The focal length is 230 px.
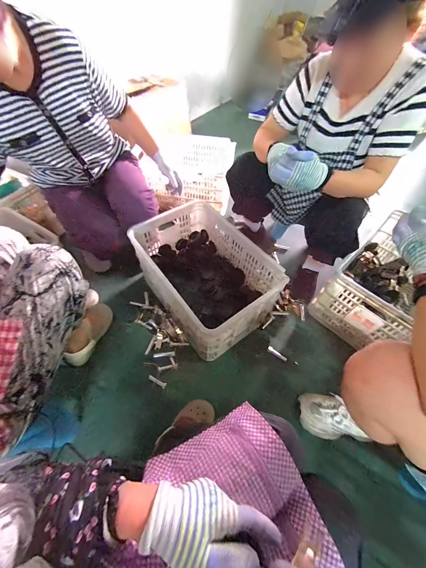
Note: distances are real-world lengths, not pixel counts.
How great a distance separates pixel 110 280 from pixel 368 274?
1.260 m

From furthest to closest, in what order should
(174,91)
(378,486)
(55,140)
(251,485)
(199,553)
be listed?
(174,91)
(55,140)
(378,486)
(251,485)
(199,553)

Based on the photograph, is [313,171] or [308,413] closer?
[313,171]

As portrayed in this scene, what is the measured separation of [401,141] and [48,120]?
1.169 metres

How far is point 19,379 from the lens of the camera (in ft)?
1.644

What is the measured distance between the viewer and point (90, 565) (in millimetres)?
265

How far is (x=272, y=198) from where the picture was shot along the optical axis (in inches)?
38.51

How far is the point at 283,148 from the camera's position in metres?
0.699

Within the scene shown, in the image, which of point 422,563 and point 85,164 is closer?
point 422,563

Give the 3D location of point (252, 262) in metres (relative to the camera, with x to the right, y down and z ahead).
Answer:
(0.156, -0.087, 0.895)

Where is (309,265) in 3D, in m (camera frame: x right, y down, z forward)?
(0.460, -0.088, 1.077)

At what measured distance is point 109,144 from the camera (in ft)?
3.003

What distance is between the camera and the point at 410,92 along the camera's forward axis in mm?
637

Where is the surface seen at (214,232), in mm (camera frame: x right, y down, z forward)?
(8, -251, 1093)

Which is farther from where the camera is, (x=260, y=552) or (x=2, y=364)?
(x=2, y=364)

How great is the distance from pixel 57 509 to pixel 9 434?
0.351 meters

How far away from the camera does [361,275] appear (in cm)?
112.8

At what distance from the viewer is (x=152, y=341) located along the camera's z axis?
0.883 m

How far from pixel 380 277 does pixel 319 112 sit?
2.454ft

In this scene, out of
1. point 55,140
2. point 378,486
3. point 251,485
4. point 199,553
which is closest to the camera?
point 199,553

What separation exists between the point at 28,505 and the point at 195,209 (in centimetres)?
95.2

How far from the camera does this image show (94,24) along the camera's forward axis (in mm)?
1325

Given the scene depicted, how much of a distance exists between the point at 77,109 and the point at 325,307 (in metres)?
1.180
